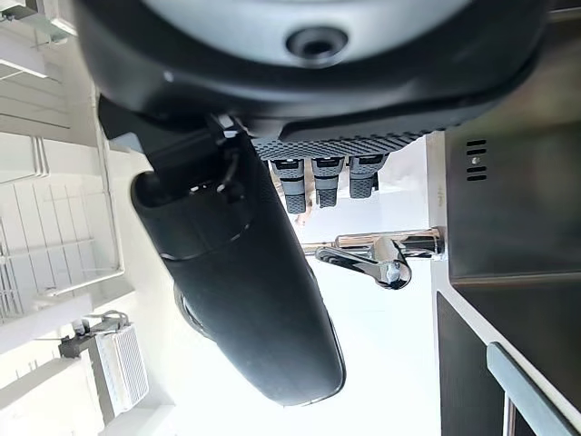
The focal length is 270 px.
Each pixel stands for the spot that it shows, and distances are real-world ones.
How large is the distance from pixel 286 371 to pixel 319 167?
0.313 ft

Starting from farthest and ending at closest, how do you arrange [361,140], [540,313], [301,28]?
[540,313] > [361,140] > [301,28]

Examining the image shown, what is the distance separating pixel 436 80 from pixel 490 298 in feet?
0.935

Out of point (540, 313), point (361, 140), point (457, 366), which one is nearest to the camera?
point (361, 140)

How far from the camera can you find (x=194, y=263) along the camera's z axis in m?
0.060

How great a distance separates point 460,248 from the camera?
0.289 meters

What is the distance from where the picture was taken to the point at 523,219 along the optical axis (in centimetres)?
26.6

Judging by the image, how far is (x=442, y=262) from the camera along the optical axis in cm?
31.0

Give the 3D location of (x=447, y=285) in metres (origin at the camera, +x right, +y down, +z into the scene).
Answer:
(0.176, 0.065, 0.307)

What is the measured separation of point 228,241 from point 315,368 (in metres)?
0.050

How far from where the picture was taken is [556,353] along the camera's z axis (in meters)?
0.179

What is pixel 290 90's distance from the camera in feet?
0.153

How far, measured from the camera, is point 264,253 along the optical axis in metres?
0.062

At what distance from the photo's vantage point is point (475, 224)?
0.921 ft

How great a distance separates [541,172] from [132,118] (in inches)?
13.22

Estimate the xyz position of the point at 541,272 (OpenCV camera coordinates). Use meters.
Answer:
(0.246, 0.045, 0.266)

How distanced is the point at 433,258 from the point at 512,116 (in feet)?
0.515

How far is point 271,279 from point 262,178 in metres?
0.024

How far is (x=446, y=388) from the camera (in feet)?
1.177

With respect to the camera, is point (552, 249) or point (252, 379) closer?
point (252, 379)

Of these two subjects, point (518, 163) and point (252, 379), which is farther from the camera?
point (518, 163)

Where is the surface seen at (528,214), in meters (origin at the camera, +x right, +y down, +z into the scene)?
(0.230, -0.012, 0.264)

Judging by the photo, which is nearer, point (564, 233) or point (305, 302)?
point (305, 302)
